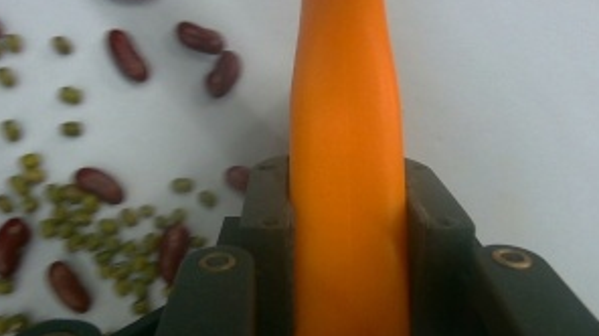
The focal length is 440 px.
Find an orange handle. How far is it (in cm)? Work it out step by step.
Pixel: (351, 316)
Edges: (292, 199), (403, 197)
Size in the image = sqrt((403 - 292)^2 + (199 - 197)^2) = 111 px
Actual size ≈ 1.8 cm
Depth = focal length * actual size / size in the image = 440 * 1.8 / 111 = 7.1 cm
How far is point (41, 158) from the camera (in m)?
0.12
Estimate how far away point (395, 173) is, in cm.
7.3
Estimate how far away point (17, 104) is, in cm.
11.6
